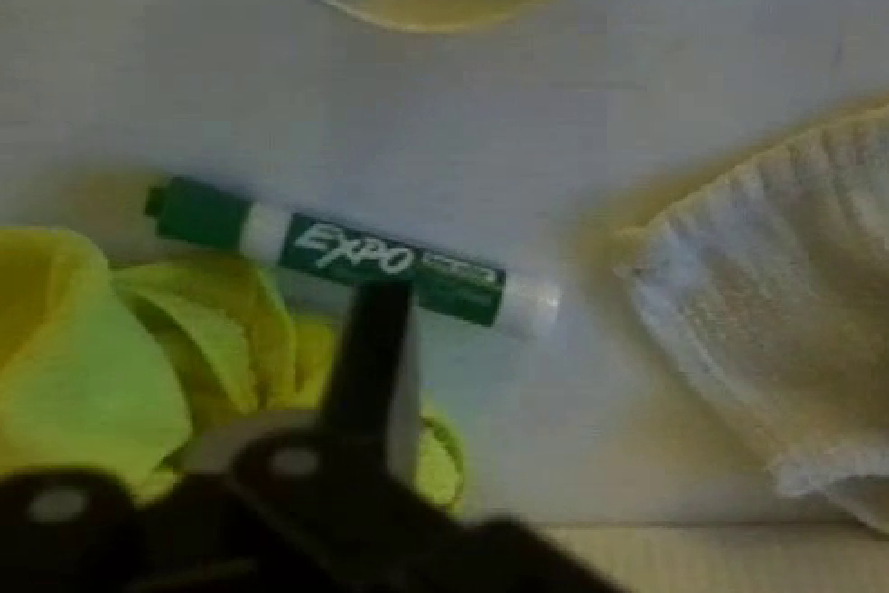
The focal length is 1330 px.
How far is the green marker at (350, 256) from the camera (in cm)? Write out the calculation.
True size ~ 12.0 cm
Endpoints: (147, 200), (555, 314)
Size in the image = sqrt((555 - 147)**2 + (314 - 200)**2) = 424 px
Depth = focal length * true size / size in the image = 1330 * 12.0 / 424 = 37.6 cm
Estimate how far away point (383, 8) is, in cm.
25.2
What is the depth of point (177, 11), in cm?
36.2
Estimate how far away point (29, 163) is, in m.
0.38
